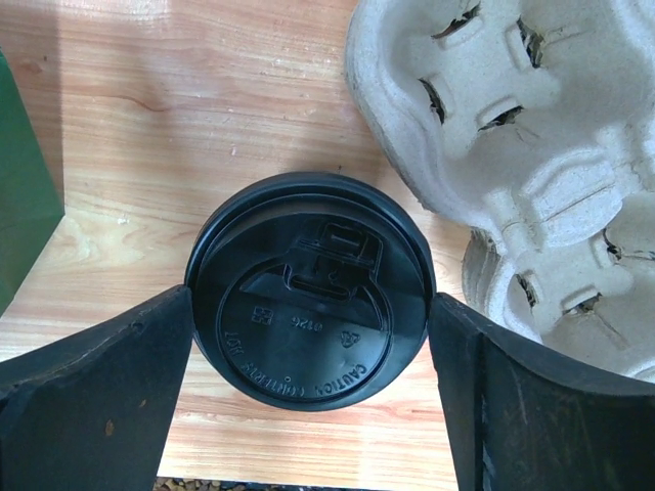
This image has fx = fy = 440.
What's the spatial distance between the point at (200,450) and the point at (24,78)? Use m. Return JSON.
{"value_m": 0.246}
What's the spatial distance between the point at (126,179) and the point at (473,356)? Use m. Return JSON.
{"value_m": 0.202}
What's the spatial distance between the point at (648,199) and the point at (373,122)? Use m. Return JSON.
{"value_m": 0.123}
